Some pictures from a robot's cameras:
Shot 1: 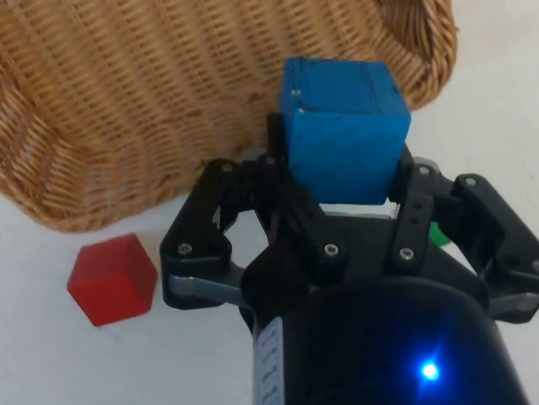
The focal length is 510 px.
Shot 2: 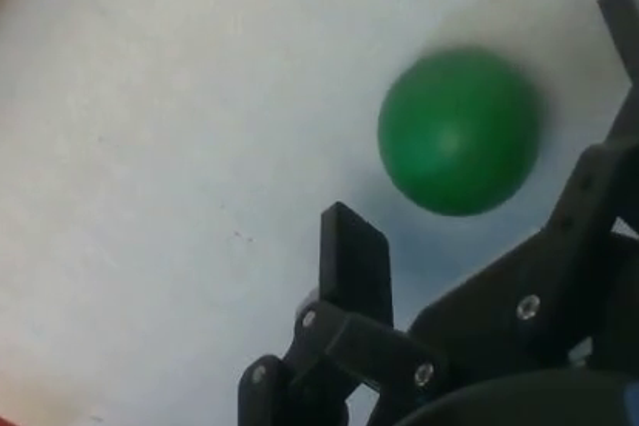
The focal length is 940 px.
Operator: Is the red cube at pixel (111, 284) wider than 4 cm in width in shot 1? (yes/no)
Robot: Yes.
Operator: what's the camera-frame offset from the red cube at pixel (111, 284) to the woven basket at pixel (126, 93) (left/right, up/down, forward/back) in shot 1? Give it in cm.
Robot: 2.6 cm right, 13.6 cm up and 5.2 cm back.
